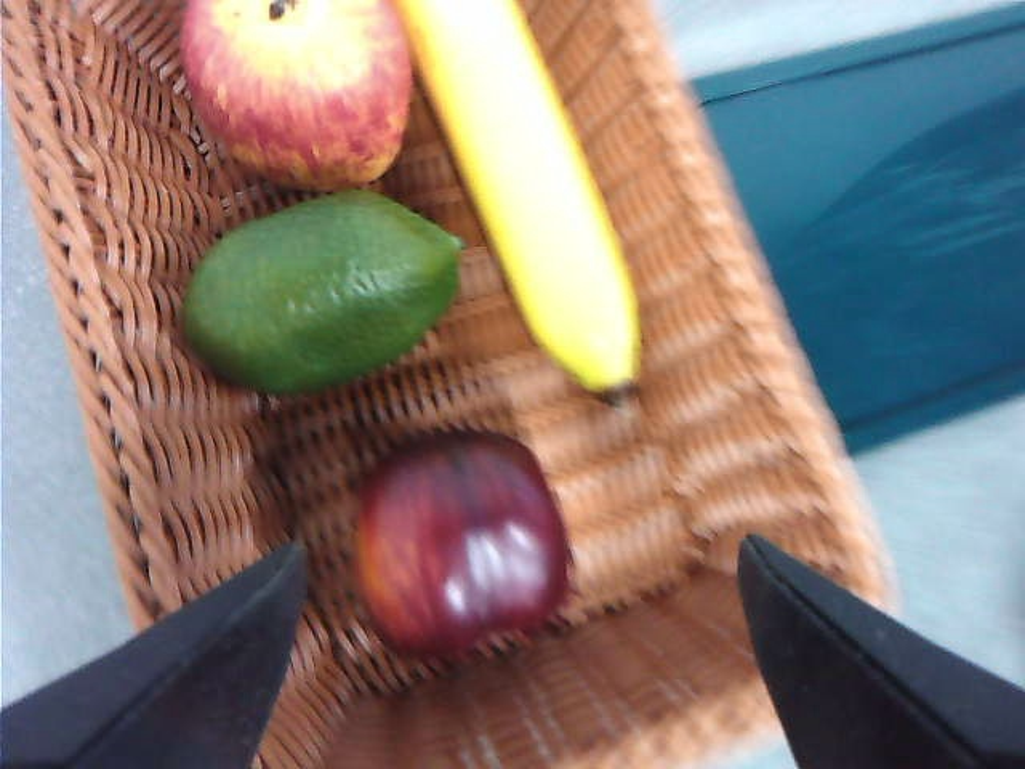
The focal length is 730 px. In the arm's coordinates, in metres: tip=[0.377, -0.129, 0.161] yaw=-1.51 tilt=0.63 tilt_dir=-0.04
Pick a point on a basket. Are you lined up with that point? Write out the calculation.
Basket: pixel (215, 471)
Where the gripper would land if lowered straight down: (509, 569)
Offset right in the image ≈ -0.086 m
Offset up in the image ≈ 0.029 m
Image right, in the arm's axes = (cos(yaw), sin(yaw)) = (cos(-1.51), sin(-1.51)) = (0.061, -0.998)
Image up, in the arm's axes = (-sin(yaw), cos(yaw)) = (0.998, 0.061)
Move = offset right × image right + offset up × image up = -0.086 × (0.061, -0.998) + 0.029 × (0.998, 0.061) = (0.024, 0.088) m
New position = tip + move = (0.377, -0.129) + (0.024, 0.088) = (0.401, -0.041) m
Distance to move = √(0.024² + 0.088²) = 0.091 m
Lined up (within 0.02 m)? 0.091 ≥ 0.02, so no
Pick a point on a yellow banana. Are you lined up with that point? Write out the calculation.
Yellow banana: pixel (492, 95)
Where the gripper would land if lowered straight down: (509, 569)
Offset right in the image ≈ -0.006 m
Offset up in the image ≈ 0.146 m
Image right, in the arm's axes = (cos(yaw), sin(yaw)) = (cos(-1.51), sin(-1.51)) = (0.061, -0.998)
Image up, in the arm's axes = (-sin(yaw), cos(yaw)) = (0.998, 0.061)
Move = offset right × image right + offset up × image up = -0.006 × (0.061, -0.998) + 0.146 × (0.998, 0.061) = (0.145, 0.015) m
New position = tip + move = (0.377, -0.129) + (0.145, 0.015) = (0.522, -0.114) m
Distance to move = √(0.145² + 0.015²) = 0.146 m
Lined up (within 0.02 m)? 0.146 ≥ 0.02, so no
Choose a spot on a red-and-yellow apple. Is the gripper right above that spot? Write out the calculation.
Red-and-yellow apple: pixel (300, 84)
Where the gripper would land if lowered straight down: (509, 569)
Offset right in the image ≈ -0.060 m
Offset up in the image ≈ 0.133 m
Image right, in the arm's axes = (cos(yaw), sin(yaw)) = (cos(-1.51), sin(-1.51)) = (0.061, -0.998)
Image up, in the arm's axes = (-sin(yaw), cos(yaw)) = (0.998, 0.061)
Move = offset right × image right + offset up × image up = -0.060 × (0.061, -0.998) + 0.133 × (0.998, 0.061) = (0.129, 0.068) m
New position = tip + move = (0.377, -0.129) + (0.129, 0.068) = (0.506, -0.061) m
Distance to move = √(0.129² + 0.068²) = 0.146 m
Lined up (within 0.02 m)? 0.146 ≥ 0.02, so no
